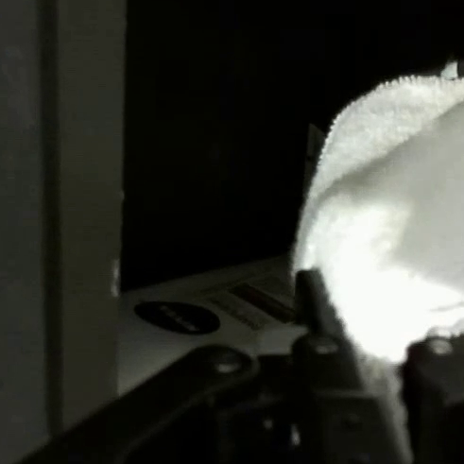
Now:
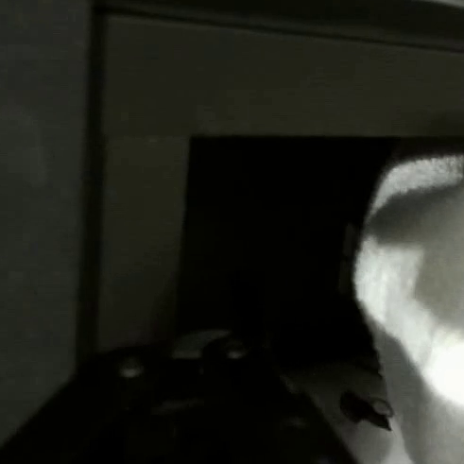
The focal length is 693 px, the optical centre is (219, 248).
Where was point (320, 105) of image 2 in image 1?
out of view
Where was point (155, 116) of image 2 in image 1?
out of view
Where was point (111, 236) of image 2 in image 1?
[65, 44]
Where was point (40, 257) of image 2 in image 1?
[5, 55]
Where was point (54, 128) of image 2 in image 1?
out of view
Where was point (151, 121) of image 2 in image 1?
out of view
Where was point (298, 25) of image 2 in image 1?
out of view
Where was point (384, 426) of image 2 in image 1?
hidden
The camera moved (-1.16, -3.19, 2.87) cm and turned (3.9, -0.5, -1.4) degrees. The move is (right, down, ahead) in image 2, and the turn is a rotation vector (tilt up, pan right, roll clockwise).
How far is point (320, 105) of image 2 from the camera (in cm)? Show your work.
Match in image 1: out of view, so can't triangulate
Depth ≈ 13.7 cm
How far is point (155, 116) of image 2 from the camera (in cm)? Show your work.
Match in image 1: out of view, so can't triangulate
Depth ≈ 11.8 cm
